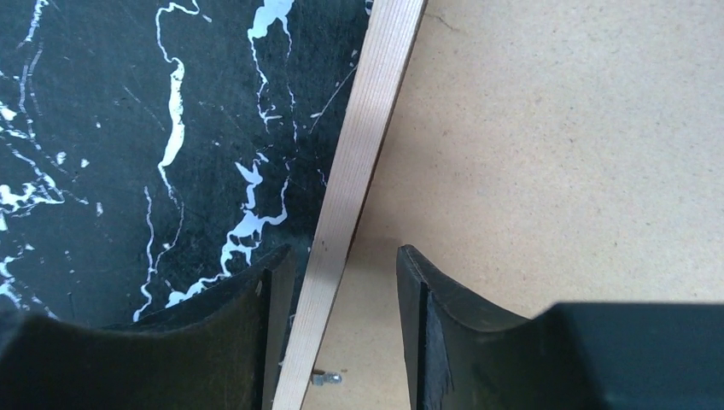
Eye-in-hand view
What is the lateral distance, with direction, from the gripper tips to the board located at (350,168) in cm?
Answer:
right: 0.4 cm
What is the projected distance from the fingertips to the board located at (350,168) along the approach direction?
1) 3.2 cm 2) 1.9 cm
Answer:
2) 1.9 cm
